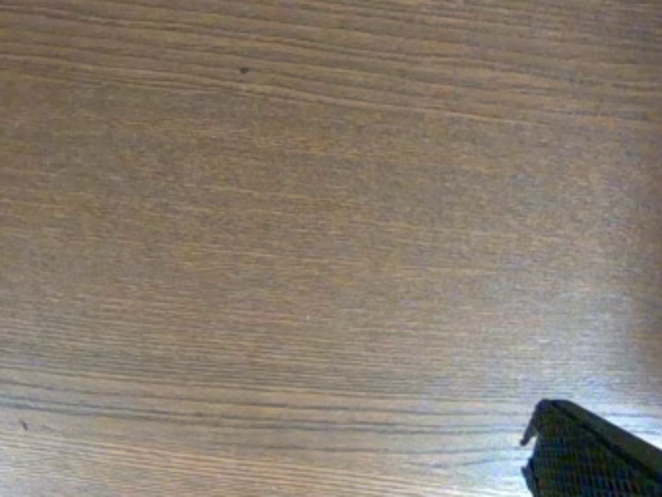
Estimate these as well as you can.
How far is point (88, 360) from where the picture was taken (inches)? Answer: Approximately 12 in
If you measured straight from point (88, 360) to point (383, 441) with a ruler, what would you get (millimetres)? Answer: Approximately 150 mm
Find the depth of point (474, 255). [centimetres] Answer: Approximately 31 cm
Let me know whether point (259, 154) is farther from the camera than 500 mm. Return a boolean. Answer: False
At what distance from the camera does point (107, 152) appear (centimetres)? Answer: Approximately 29 cm
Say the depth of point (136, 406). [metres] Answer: Approximately 0.31 m
